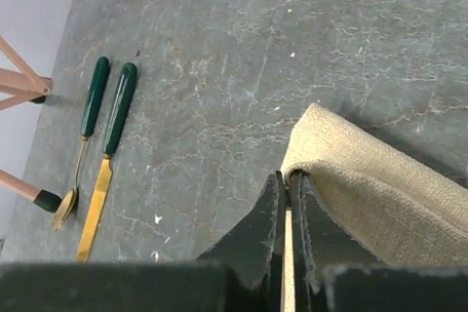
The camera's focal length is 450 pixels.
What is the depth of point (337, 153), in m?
0.17
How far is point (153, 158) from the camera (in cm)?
32.3
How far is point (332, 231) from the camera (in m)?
0.10
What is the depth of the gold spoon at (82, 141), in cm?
48.6
